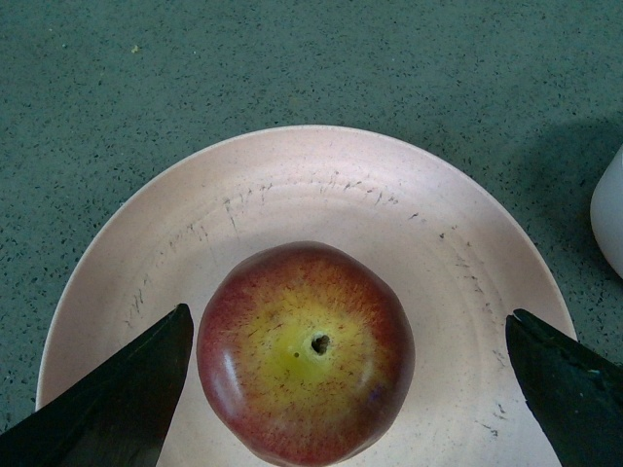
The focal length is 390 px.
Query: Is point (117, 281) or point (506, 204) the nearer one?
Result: point (117, 281)
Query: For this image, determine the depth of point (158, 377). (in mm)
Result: 83
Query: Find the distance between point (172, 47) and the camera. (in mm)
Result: 291
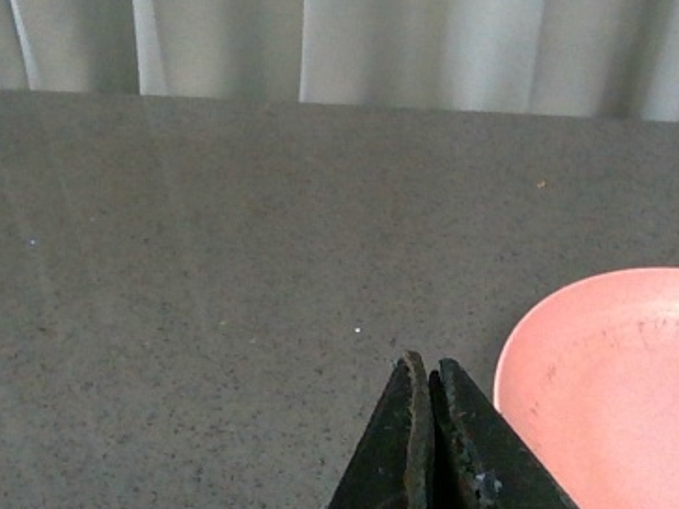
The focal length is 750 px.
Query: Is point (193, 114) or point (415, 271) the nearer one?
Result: point (415, 271)
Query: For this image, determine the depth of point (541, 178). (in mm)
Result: 572
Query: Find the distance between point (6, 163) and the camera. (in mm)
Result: 611
